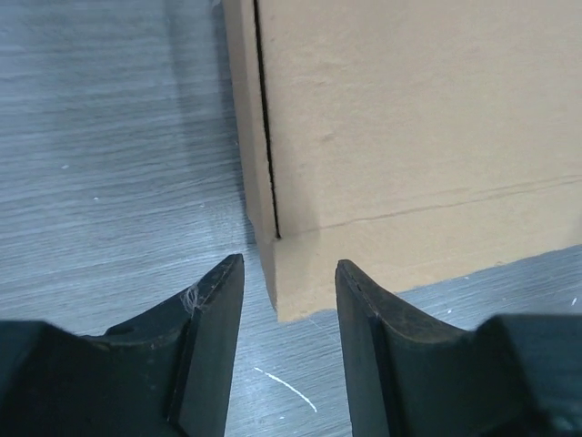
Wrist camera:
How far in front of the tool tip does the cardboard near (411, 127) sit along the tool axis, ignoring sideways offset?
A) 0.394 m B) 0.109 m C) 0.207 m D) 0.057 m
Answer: D)
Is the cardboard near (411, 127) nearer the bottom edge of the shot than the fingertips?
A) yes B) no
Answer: B)
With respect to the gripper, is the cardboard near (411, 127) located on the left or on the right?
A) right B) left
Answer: A)
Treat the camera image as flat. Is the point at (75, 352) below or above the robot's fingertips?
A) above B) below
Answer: B)
